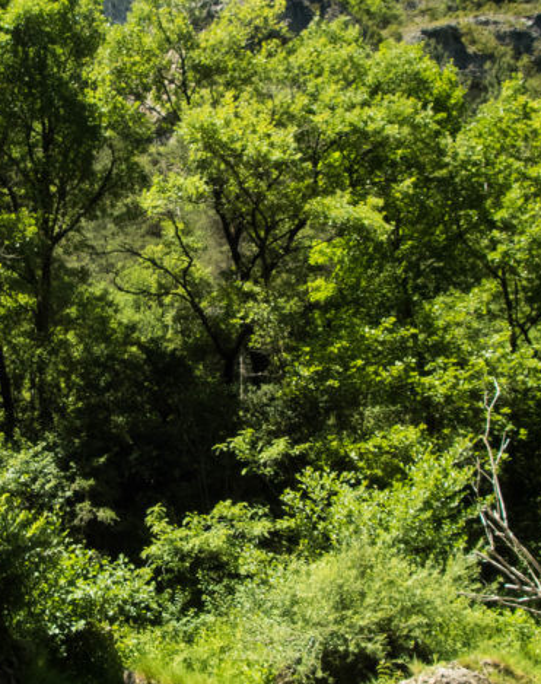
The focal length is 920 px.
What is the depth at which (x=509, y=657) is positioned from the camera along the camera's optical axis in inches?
483

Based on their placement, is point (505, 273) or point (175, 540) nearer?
point (175, 540)

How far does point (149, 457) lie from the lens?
23511mm

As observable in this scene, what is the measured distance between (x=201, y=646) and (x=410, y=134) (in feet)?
45.2

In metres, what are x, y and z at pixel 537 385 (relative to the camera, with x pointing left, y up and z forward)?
(-5.63, -0.98, 20.10)

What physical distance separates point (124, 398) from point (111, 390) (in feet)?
1.41

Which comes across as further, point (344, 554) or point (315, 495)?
point (315, 495)

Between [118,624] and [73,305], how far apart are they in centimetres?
1075

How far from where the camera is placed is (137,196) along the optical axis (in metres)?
23.3

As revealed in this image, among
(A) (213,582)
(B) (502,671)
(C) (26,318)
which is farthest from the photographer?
(C) (26,318)

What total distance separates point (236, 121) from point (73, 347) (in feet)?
22.4

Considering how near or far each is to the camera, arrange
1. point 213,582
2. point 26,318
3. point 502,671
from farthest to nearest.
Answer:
point 26,318 > point 213,582 > point 502,671

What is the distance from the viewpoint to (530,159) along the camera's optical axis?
2465 cm

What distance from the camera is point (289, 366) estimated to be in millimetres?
21916

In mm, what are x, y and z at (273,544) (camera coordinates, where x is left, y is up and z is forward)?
(-53, -4363, 19452)

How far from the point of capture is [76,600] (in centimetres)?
1269

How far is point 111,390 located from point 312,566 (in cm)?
1168

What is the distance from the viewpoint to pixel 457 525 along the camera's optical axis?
15.1 m

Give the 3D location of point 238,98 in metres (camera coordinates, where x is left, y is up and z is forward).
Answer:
(0.87, 6.18, 24.02)

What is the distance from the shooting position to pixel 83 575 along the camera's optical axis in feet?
45.2

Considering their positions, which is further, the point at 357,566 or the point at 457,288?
the point at 457,288

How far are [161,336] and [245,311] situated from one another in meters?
3.99

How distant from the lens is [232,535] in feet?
58.9
